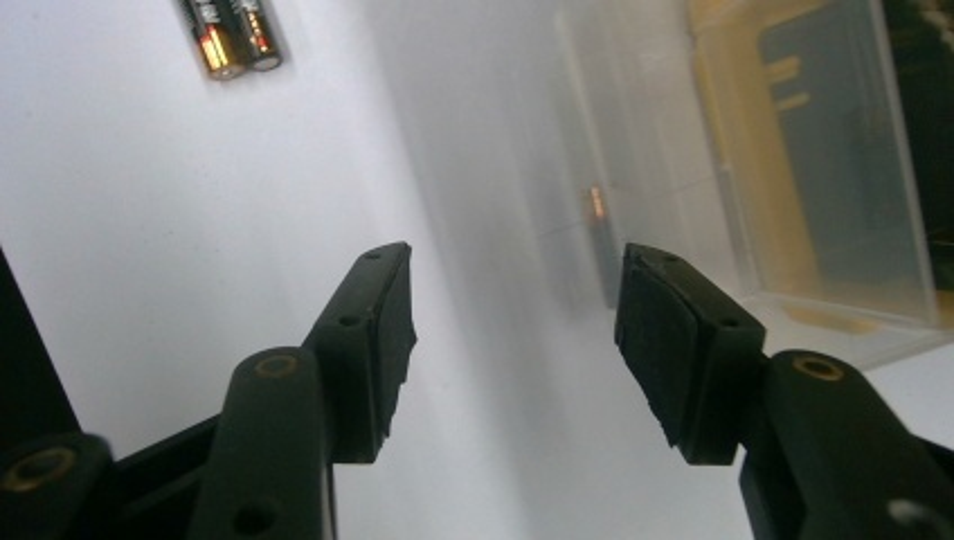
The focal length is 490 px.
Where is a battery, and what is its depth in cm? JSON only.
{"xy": [219, 55], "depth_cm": 18.7}
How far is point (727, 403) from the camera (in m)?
0.075
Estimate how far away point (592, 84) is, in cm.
22.0
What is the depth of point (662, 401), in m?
0.087
